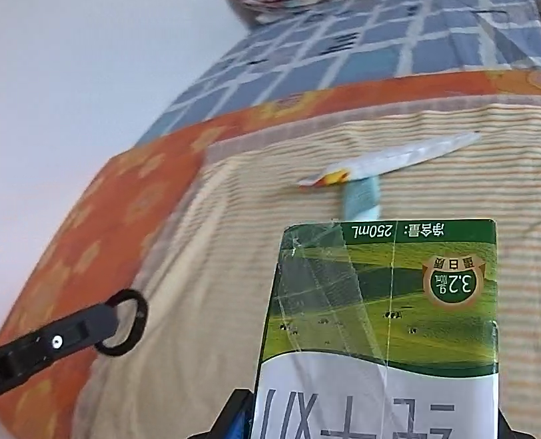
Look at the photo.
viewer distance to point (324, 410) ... 8.5 centimeters
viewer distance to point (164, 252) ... 50.5 centimeters
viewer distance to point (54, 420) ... 42.6 centimeters
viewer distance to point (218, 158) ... 59.8 centimeters
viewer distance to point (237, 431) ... 9.0 centimeters
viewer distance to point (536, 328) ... 22.1 centimeters
